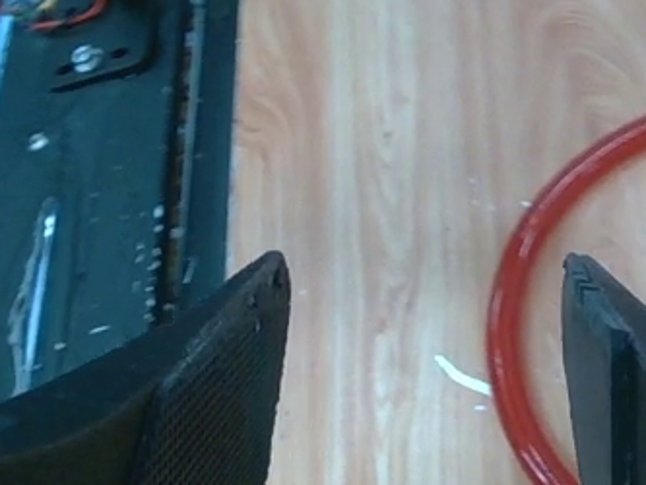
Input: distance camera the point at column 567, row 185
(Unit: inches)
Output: ~12.5in
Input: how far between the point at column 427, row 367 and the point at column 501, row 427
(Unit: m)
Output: ~0.038m
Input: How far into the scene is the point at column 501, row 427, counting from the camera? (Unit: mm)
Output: ~307mm
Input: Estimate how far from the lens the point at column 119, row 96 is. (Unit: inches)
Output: ~18.0in
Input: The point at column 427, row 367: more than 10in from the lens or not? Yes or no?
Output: yes
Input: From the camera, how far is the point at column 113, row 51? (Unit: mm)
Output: ~467mm
